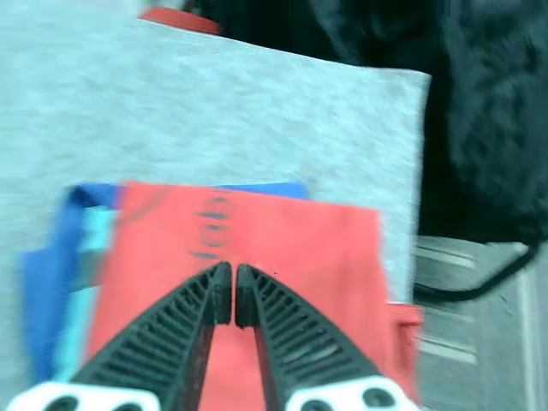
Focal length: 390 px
The picture puts the point at <123, 348> at a depth of 3 in.
The picture puts the point at <329, 163> at a depth of 11 in.
The picture puts the red shirt at <291, 248> at a depth of 8 in.
The picture puts the point at <298, 226> at a depth of 9 in.
The picture puts the point at <157, 270> at a depth of 8 in.
The picture puts the point at <153, 336> at a depth of 4 in.
The distance separating the red shirt at <291, 248> and the point at <303, 137> is roughly 4 in.
